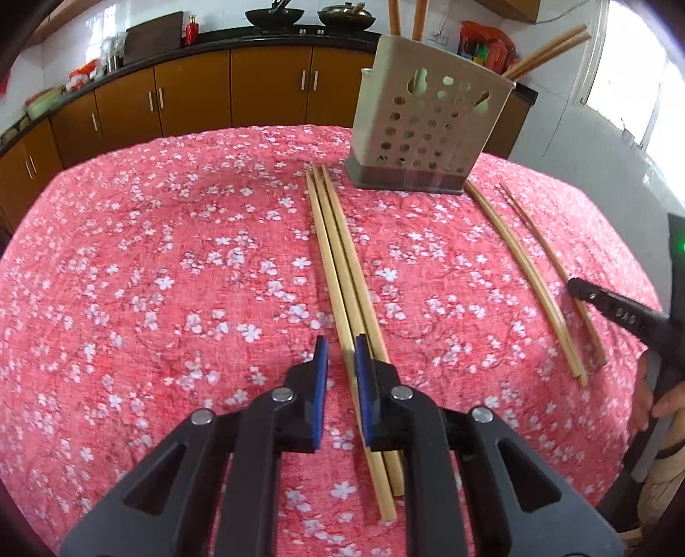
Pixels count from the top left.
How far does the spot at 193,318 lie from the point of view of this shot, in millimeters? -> Approximately 133 mm.
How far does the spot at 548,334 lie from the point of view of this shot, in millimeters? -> Approximately 161 mm.
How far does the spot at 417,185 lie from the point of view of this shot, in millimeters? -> Approximately 245 mm.
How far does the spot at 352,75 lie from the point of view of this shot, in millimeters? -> Approximately 1016 mm.
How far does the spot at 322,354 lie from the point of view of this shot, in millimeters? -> Approximately 104 mm.
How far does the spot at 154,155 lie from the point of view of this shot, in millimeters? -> Approximately 243 mm.
